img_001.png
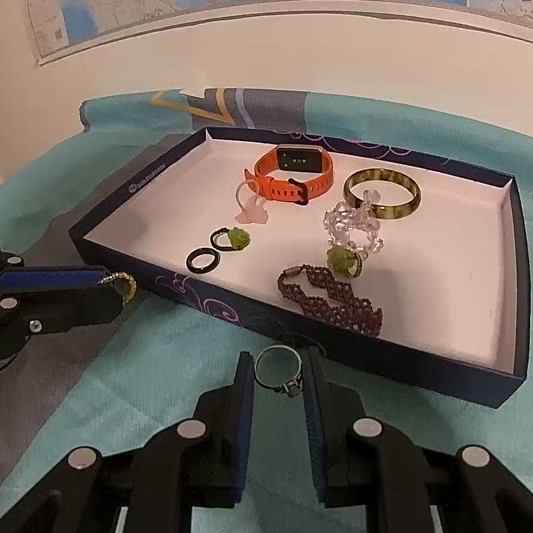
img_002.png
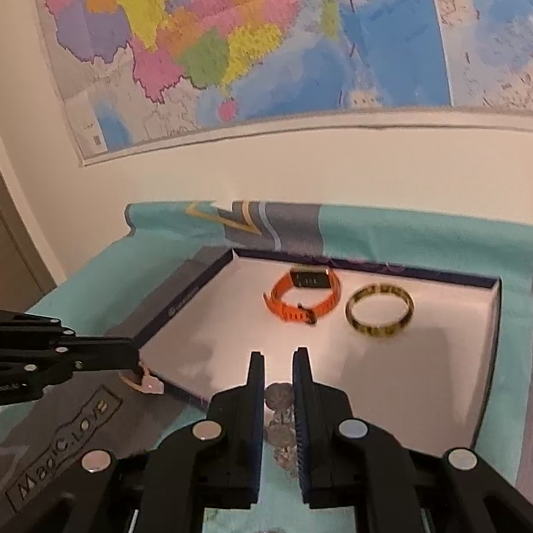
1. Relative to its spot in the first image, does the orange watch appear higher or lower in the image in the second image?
Lower.
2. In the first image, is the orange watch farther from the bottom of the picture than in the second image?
Yes.
